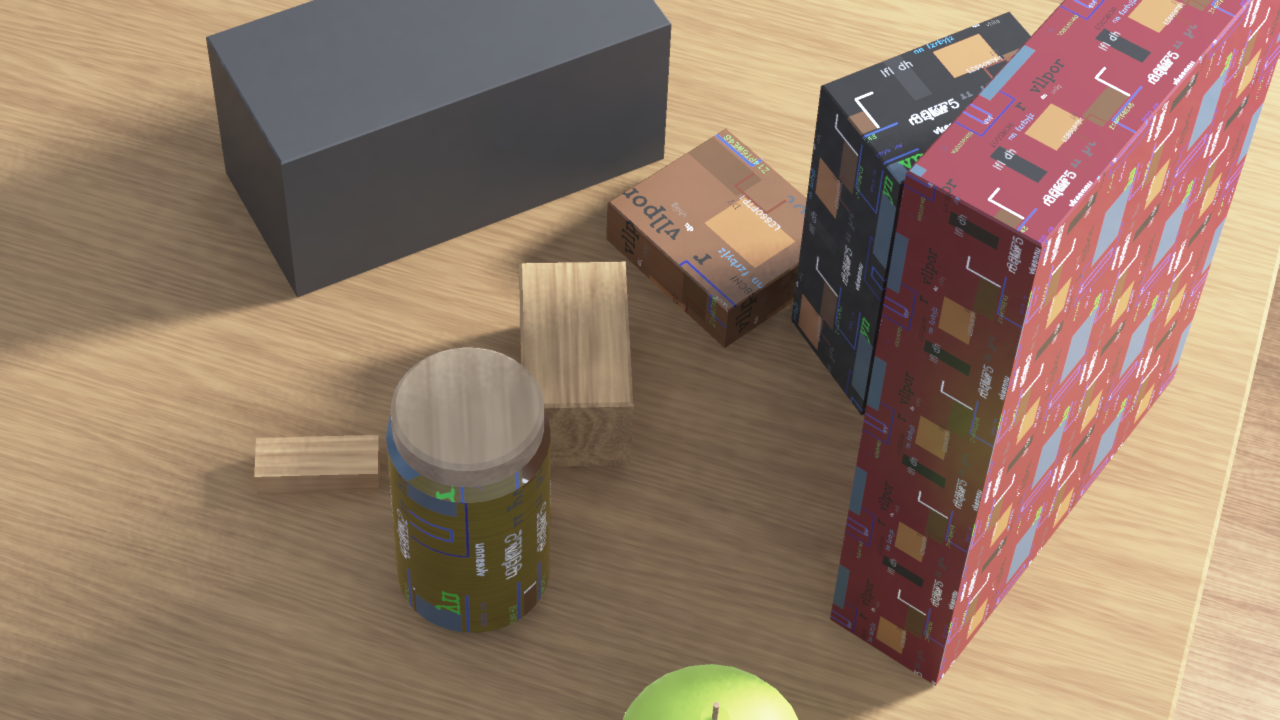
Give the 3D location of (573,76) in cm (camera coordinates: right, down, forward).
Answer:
(-3.0, -13.0, 117.1)

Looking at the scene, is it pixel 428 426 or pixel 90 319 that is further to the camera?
pixel 90 319

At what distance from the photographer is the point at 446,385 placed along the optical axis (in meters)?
1.011

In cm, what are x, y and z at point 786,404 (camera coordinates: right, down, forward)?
(6.7, 2.0, 116.5)

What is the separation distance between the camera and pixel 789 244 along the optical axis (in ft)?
3.888

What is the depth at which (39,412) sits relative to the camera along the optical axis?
114.9 cm

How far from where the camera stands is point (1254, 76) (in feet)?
3.253

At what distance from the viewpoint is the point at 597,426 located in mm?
1115

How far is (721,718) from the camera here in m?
0.984

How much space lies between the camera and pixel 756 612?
109.7cm

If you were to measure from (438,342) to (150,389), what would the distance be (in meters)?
0.132

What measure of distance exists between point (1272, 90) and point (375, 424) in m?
0.489

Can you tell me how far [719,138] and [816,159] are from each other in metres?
0.132

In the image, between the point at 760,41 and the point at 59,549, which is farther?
the point at 760,41

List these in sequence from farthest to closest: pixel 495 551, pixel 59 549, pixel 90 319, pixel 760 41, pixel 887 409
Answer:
pixel 760 41 → pixel 90 319 → pixel 59 549 → pixel 495 551 → pixel 887 409

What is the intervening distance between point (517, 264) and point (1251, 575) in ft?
3.036

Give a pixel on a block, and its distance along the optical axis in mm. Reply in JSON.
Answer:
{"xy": [580, 357], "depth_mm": 1118}

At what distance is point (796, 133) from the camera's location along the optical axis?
4.152ft
